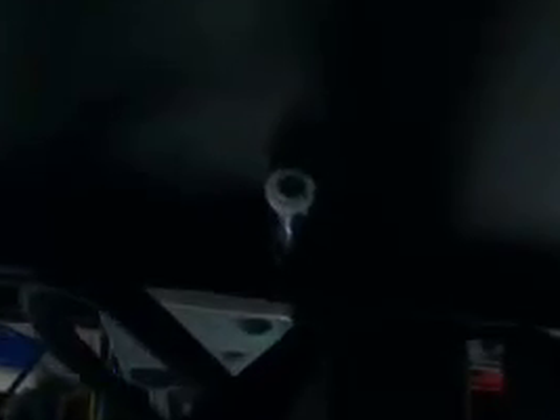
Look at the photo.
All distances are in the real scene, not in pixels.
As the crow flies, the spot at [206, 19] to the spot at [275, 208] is 54 millimetres.
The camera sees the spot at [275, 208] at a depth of 149 millimetres.
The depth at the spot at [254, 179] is 153 millimetres.
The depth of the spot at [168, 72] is 118 millimetres.
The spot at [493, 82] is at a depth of 111 millimetres.
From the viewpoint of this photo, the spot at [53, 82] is 125 millimetres away.
